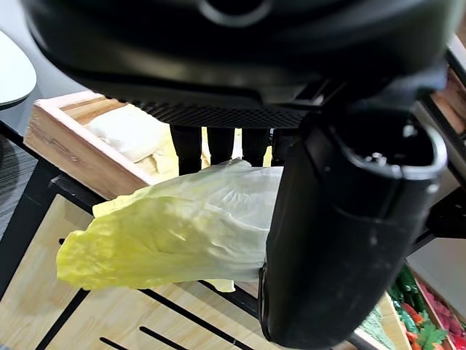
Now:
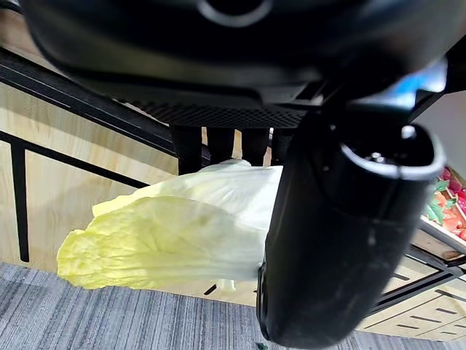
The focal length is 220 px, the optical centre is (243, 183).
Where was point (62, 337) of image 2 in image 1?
out of view
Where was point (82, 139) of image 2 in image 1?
hidden
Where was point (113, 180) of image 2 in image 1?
[158, 306]
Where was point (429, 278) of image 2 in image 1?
out of view
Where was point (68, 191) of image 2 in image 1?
[114, 308]
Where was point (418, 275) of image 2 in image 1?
out of view
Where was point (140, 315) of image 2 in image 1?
out of view
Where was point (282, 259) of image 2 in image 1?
on the gripper
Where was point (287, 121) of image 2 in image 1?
on the gripper
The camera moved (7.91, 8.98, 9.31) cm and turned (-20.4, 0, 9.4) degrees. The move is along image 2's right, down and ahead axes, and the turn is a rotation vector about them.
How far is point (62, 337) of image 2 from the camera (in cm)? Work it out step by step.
Match in image 1: out of view, so can't triangulate
Depth ≈ 52.8 cm
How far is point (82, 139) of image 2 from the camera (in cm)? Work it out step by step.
Match in image 1: hidden, so can't triangulate
Depth ≈ 28.8 cm
